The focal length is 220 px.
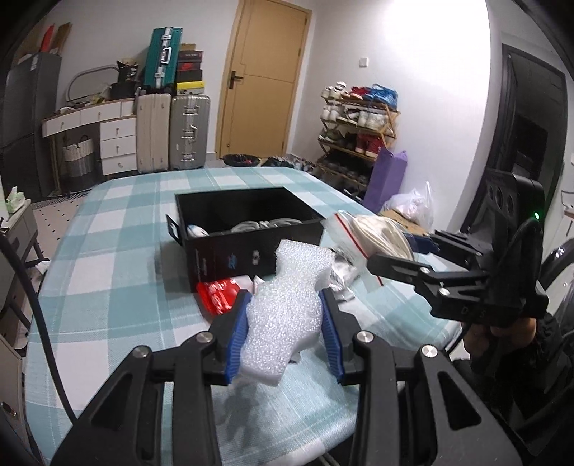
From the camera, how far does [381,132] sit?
134.5 cm

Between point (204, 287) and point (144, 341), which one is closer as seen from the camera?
point (144, 341)

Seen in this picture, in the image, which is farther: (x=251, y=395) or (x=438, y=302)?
(x=251, y=395)

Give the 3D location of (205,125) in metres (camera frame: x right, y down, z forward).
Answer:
(-0.702, -0.982, 1.653)

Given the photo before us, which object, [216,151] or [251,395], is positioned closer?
[251,395]

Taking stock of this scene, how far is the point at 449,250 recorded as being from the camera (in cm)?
18.3

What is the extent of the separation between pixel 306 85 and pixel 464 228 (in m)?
2.412

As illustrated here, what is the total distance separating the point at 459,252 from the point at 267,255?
0.711ft

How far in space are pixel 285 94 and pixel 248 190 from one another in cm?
258.3

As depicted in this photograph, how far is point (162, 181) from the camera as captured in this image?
49.7 cm

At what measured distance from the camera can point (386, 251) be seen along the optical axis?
0.550 feet

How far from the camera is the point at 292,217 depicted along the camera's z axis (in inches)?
13.28

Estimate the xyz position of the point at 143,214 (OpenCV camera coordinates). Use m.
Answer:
(-0.269, -0.046, 0.354)

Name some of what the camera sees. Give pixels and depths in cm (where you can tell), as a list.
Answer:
- red packet [219,295]: 20.8 cm
- white foam block [287,305]: 10.8 cm
- open black box [248,229]
- checked tablecloth [107,280]: 20.9 cm

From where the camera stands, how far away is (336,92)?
1.543m

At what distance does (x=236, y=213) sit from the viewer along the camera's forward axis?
0.339 metres

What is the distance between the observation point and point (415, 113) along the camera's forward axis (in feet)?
4.058

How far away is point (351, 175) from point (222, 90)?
1643 mm
